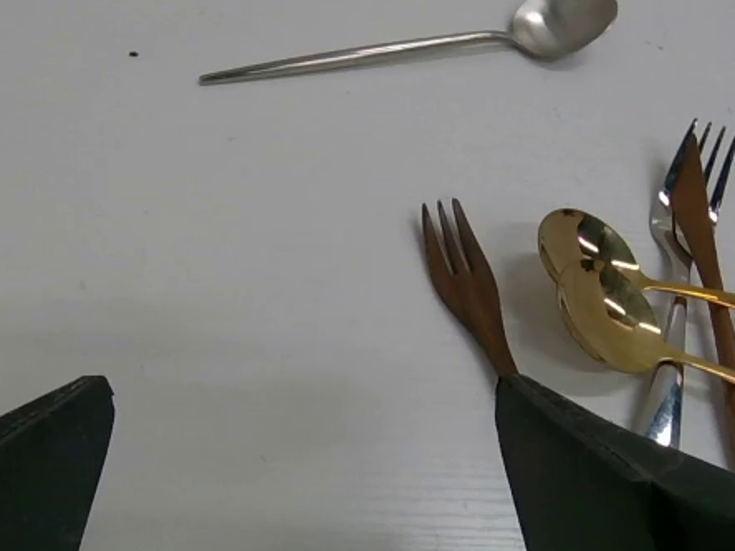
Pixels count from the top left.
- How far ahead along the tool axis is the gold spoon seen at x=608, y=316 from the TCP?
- 5.5 cm
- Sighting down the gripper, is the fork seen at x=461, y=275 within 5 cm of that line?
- no
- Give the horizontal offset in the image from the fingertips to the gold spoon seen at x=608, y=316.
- 10.1 cm right
